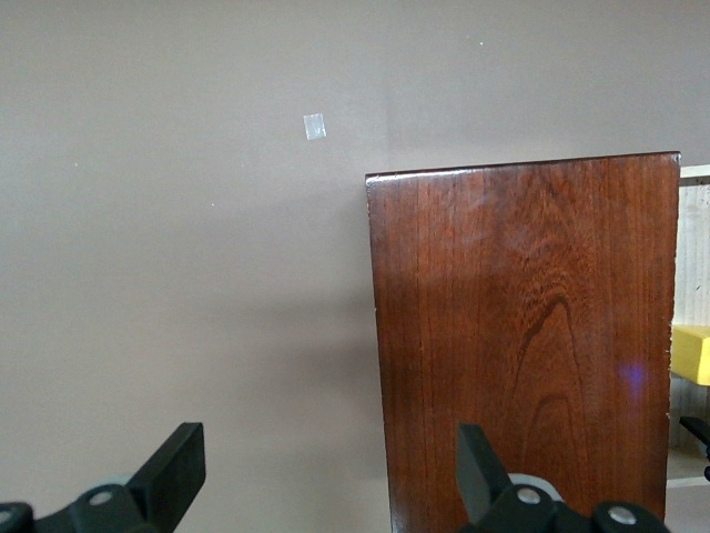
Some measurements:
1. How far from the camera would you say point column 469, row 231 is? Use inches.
13.9 in
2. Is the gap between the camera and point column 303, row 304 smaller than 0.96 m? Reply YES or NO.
YES
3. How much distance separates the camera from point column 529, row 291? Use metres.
0.362 m
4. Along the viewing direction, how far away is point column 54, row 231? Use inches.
22.2 in
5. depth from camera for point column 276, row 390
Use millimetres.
598 mm
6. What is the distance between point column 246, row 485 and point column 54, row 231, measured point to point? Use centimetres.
44.0 cm
